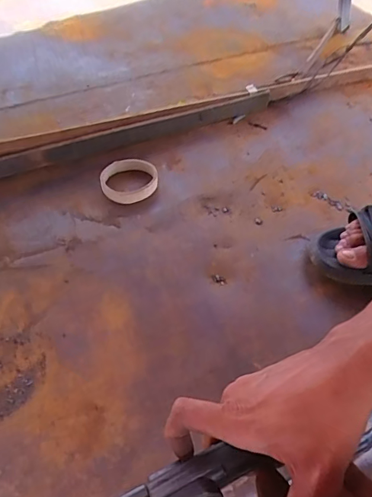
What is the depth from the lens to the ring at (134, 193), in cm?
64.9
